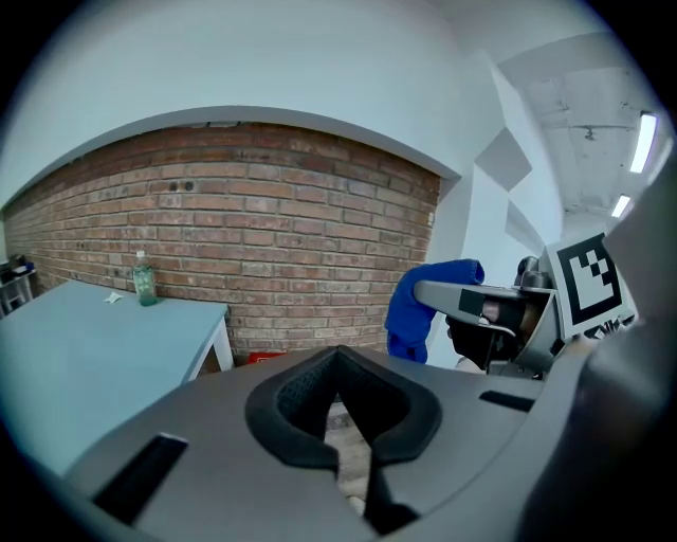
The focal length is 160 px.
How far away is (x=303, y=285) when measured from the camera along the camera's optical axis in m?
0.639

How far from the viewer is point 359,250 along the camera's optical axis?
2.189 ft

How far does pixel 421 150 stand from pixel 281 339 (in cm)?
97.3

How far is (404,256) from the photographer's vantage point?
744 mm

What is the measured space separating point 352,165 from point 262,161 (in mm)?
336

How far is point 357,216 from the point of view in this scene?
0.624m

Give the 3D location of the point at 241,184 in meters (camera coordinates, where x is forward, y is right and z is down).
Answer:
(0.474, -0.340, -0.298)

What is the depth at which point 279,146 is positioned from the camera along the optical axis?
47.1 centimetres

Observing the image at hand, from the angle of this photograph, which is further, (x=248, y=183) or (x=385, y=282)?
(x=385, y=282)

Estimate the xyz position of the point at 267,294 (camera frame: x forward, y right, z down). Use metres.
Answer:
(0.606, -0.287, 0.102)

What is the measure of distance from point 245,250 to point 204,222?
0.617 feet

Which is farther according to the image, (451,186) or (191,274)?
(451,186)

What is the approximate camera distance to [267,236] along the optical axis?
0.550 metres

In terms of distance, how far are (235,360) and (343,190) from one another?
3.028 feet

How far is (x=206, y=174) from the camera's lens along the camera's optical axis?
423 millimetres

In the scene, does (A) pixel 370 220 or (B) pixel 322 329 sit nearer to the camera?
(A) pixel 370 220

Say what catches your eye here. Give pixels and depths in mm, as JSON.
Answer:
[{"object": "box", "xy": [253, 358], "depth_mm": 579}]

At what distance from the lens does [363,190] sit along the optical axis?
600mm
